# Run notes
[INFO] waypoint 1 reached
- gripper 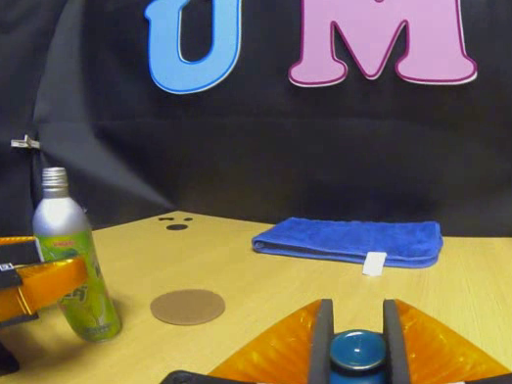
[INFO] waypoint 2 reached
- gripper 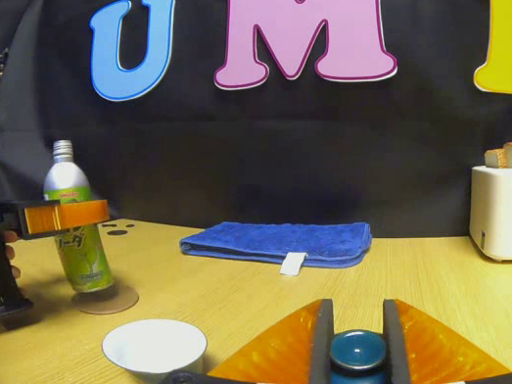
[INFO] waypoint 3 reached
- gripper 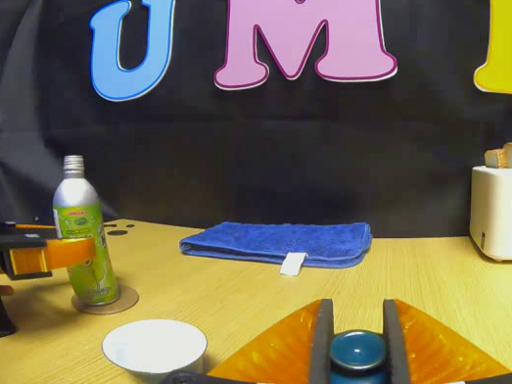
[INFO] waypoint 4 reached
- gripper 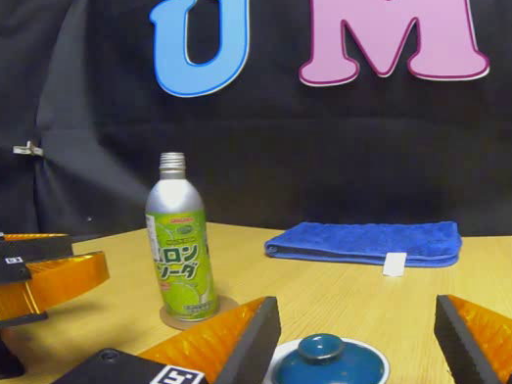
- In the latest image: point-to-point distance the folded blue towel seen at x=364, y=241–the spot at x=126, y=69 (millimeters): 896
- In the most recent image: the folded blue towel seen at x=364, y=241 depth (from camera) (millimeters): 565
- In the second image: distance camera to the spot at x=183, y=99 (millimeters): 723
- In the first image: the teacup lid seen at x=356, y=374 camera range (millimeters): 91
